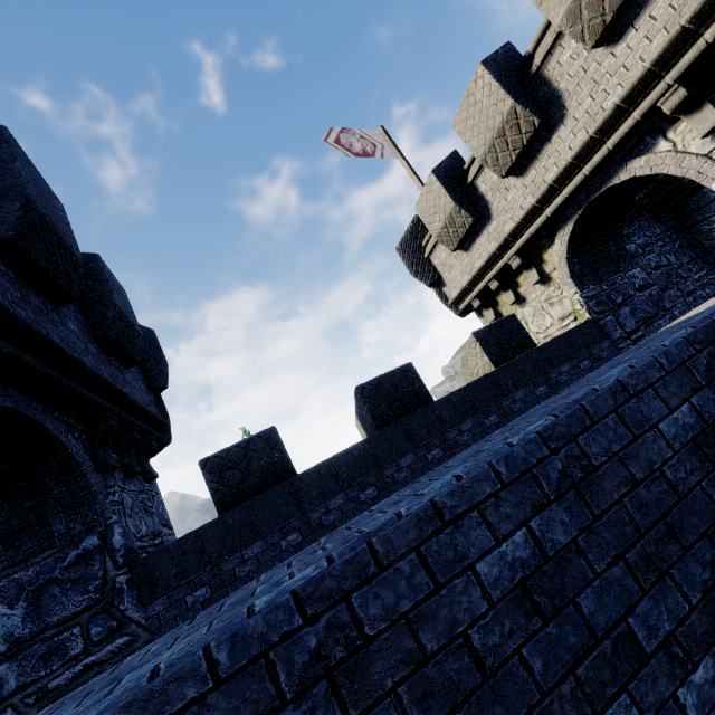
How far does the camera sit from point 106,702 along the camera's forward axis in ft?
5.35

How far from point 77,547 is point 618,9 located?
35.0 feet

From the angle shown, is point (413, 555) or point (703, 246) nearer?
point (413, 555)

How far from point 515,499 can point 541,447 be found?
43cm

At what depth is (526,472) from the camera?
240cm

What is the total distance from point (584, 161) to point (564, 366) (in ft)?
12.9

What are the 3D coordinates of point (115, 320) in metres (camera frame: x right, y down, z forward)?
(-4.29, -0.66, 6.34)

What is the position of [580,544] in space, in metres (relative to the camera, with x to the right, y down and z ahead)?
(1.43, 1.20, 2.29)

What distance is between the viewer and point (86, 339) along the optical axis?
5.75 meters

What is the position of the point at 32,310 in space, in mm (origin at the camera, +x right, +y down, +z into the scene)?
(-3904, -571, 4301)

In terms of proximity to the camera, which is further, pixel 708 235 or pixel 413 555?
pixel 708 235

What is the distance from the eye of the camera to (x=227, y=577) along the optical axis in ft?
16.0

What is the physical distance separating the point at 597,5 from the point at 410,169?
730cm

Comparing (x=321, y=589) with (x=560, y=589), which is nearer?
(x=321, y=589)

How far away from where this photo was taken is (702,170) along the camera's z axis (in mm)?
5609

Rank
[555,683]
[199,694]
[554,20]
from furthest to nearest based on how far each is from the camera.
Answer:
[554,20]
[555,683]
[199,694]

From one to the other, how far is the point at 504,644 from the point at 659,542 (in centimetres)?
132

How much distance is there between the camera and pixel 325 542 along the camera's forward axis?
2.57 metres

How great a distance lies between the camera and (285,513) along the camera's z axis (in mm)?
5297

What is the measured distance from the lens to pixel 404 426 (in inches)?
243

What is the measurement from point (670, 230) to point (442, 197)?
904cm

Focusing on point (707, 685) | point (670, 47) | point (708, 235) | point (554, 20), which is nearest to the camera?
point (707, 685)

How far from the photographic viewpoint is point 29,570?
4.46 m
